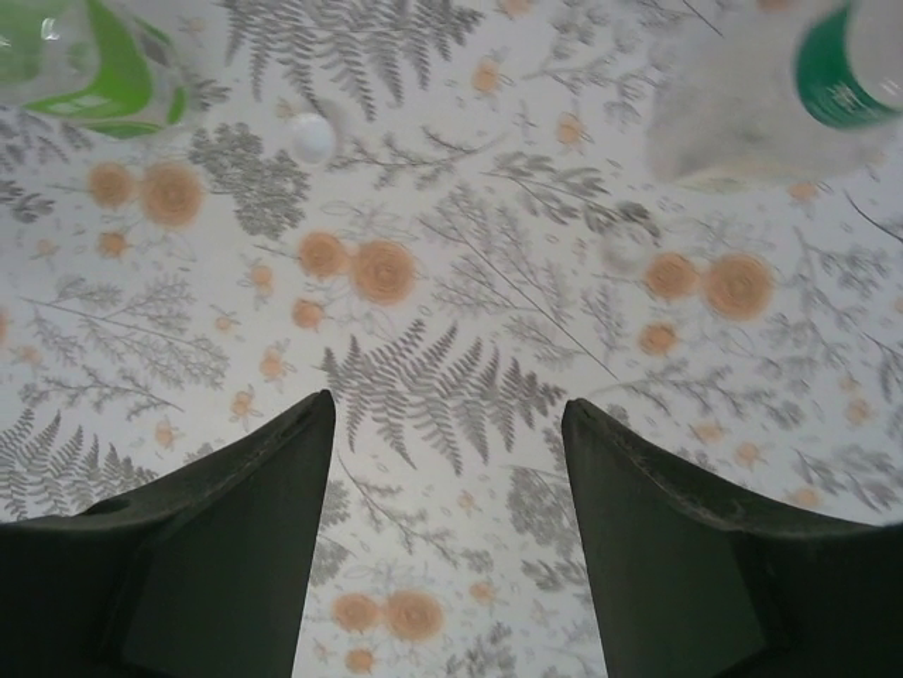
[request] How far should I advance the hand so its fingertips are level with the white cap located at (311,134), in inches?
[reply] Around 9.2 in forward.
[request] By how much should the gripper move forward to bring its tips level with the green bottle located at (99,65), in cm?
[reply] 17.8 cm more.
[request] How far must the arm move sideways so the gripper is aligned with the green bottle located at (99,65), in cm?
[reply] I'd say 16.4 cm left.
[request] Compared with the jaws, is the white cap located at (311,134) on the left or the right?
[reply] The answer is left.
